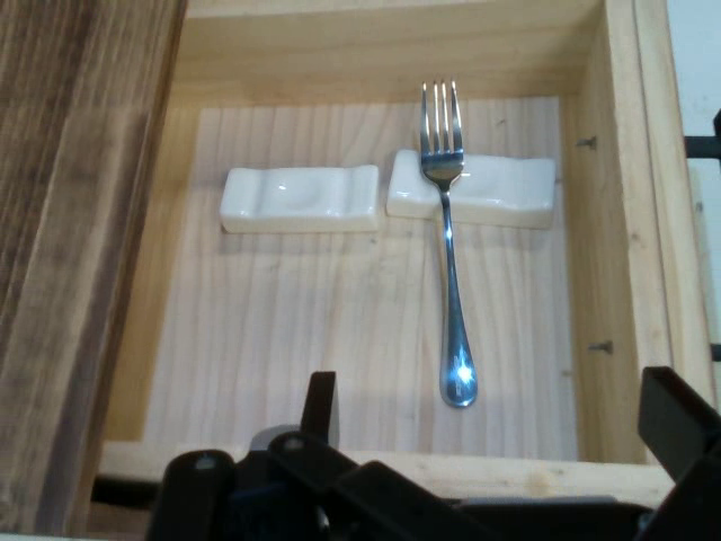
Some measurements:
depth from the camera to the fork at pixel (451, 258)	43 cm
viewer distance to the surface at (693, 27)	50 cm
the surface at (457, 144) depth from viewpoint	44 cm
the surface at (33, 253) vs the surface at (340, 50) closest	The surface at (33, 253)
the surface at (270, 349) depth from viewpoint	43 cm
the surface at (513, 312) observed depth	42 cm
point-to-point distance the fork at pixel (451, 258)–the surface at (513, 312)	5 cm
